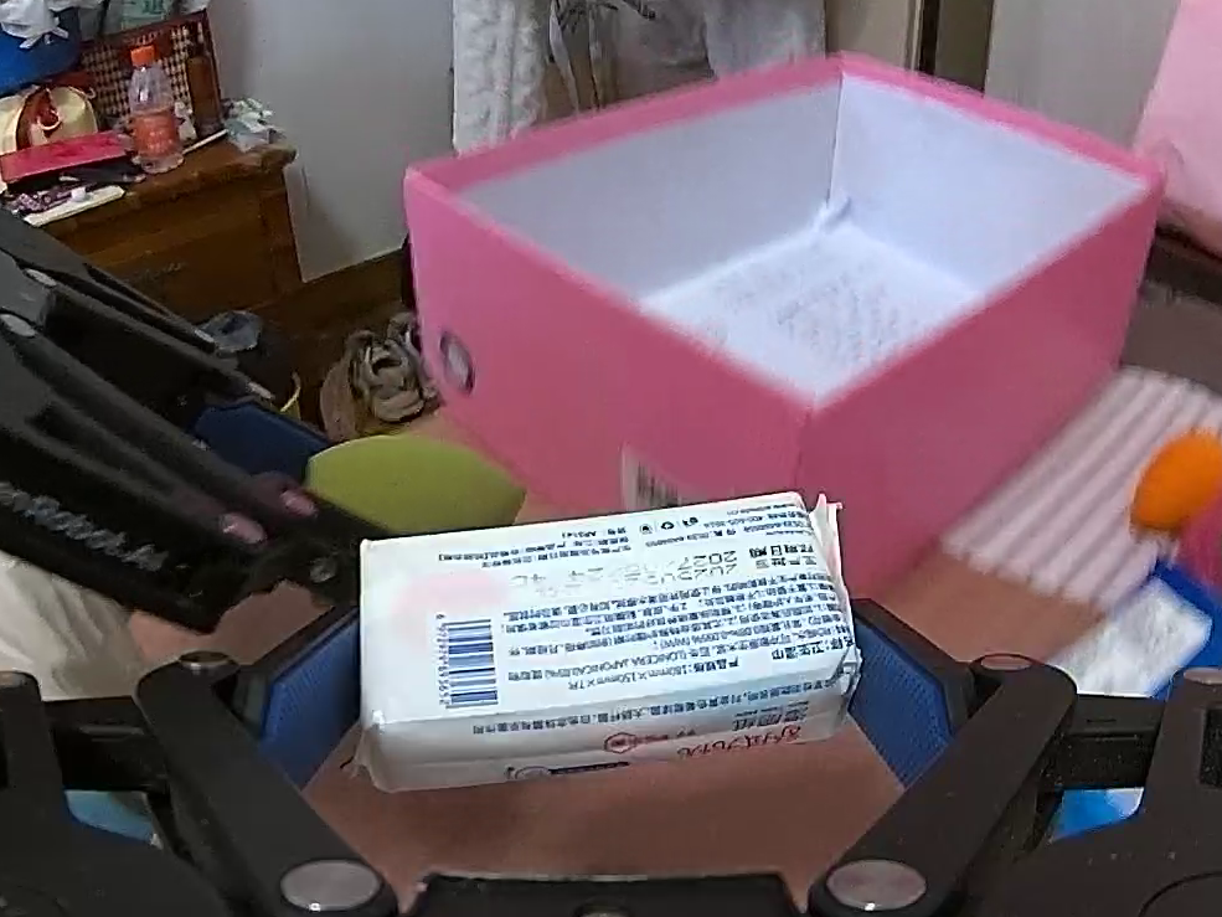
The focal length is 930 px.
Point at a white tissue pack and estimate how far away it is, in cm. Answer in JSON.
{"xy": [674, 633], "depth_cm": 12.4}
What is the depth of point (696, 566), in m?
0.132
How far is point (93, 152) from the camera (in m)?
1.082
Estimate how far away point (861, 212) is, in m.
0.526
